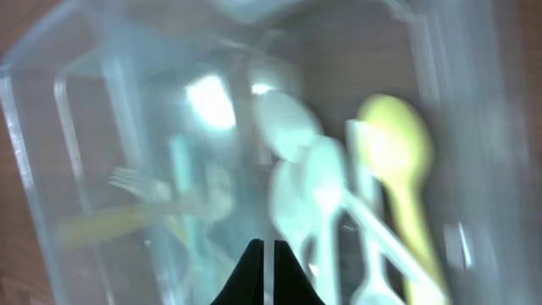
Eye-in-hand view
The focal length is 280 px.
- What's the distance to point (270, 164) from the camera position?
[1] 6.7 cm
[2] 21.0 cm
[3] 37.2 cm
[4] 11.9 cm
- [2]
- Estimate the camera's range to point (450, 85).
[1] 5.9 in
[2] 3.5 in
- [1]
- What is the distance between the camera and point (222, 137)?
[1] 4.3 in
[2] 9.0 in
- [2]
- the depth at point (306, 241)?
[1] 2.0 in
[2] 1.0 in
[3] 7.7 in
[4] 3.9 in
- [3]
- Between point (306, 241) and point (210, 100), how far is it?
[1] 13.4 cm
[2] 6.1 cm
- [1]
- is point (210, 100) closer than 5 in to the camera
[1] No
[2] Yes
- [1]
